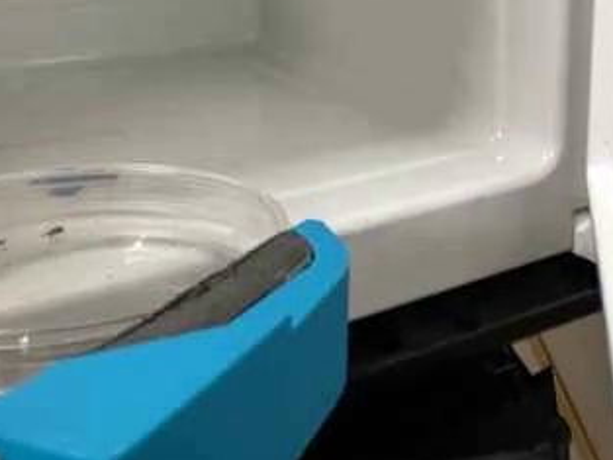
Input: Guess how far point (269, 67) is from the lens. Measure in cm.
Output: 46.0 centimeters
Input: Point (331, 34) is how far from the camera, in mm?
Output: 420 millimeters
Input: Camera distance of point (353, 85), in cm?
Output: 40.8 centimeters
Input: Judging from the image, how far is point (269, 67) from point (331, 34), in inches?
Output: 2.0 inches
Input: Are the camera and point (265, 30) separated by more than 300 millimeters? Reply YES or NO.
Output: YES
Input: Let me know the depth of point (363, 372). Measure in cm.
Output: 28.5 centimeters
